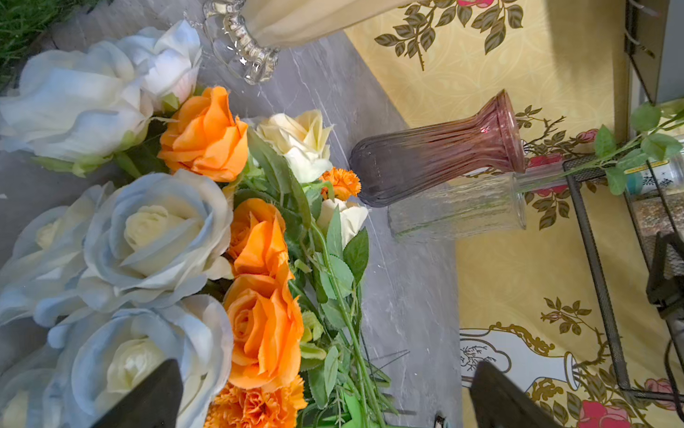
Not the pixel distance, the real one: how far is point [300, 394] from point [384, 176] (m)? Return JSON.
Answer: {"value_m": 0.304}
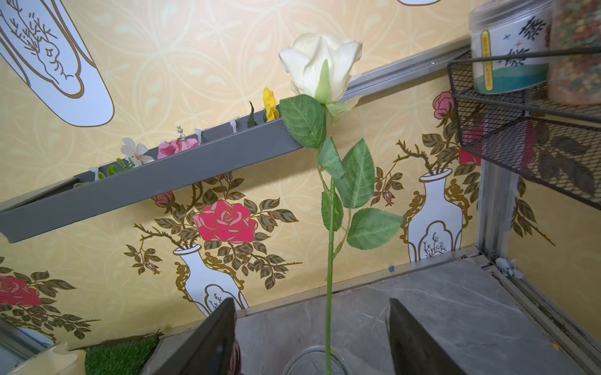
Not the pixel distance, the real one: how far is point [256, 264] from point [205, 67] (m)? Return JSON.
Answer: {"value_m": 0.392}
